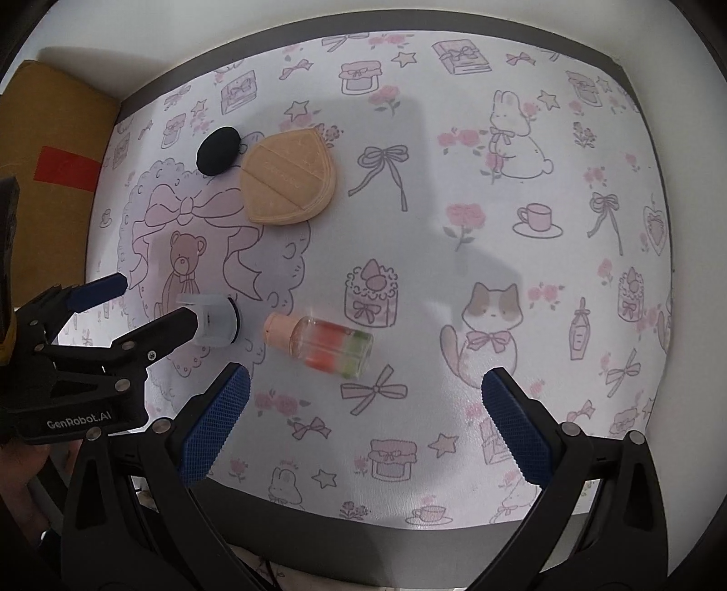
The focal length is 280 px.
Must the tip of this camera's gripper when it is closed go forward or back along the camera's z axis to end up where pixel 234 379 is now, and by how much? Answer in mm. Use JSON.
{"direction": "back", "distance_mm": 33}

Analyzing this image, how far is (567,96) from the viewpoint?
0.14m

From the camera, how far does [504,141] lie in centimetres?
14.9

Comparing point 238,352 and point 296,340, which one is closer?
point 296,340

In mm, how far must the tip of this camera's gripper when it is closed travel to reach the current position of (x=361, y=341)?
21

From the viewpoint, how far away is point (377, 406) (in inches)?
6.45

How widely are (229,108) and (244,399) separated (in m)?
0.23

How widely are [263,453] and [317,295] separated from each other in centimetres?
13.3

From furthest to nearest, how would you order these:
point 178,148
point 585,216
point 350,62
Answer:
1. point 178,148
2. point 350,62
3. point 585,216

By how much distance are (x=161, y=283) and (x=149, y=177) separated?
0.11 meters

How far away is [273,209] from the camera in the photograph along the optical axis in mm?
157

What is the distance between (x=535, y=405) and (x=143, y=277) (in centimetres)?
29.4

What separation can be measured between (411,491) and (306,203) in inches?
8.03

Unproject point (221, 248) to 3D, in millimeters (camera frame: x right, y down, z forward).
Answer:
(-103, -28, 182)

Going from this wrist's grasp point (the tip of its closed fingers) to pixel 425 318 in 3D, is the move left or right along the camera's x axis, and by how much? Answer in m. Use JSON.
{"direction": "right", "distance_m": 0.034}

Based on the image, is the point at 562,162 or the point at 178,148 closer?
the point at 562,162

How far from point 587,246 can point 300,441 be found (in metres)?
0.24

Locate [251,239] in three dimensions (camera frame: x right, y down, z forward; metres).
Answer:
(-0.077, -0.032, 0.178)

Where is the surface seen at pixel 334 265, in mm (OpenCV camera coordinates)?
(-18, -13, 168)

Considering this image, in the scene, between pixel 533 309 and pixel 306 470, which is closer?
pixel 533 309

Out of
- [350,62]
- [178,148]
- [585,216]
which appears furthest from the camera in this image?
[178,148]

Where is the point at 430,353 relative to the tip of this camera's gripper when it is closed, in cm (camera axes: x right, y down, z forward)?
(3.7, 0.2, 2.9)

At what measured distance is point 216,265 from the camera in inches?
7.21

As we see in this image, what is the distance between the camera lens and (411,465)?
160 mm

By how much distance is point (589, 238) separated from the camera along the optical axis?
0.14 metres

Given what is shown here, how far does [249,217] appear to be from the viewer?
16.1 cm

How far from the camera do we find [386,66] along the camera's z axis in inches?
6.34
